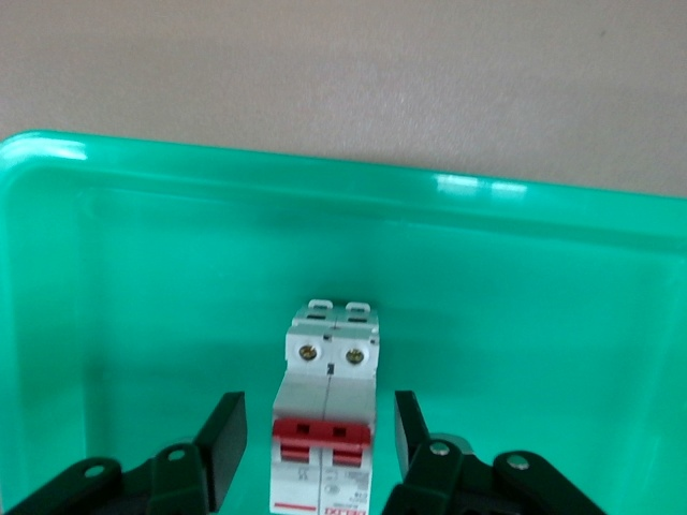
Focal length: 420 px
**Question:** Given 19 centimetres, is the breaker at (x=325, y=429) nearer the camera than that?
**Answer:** Yes

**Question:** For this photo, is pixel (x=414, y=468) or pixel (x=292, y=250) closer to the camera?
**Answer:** That would be pixel (x=414, y=468).

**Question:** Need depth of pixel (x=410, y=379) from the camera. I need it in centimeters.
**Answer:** Maybe 20.6 centimetres.

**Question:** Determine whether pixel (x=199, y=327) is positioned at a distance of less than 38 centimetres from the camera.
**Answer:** Yes

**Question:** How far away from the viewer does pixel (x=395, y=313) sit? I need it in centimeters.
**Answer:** That's 19.9 centimetres.

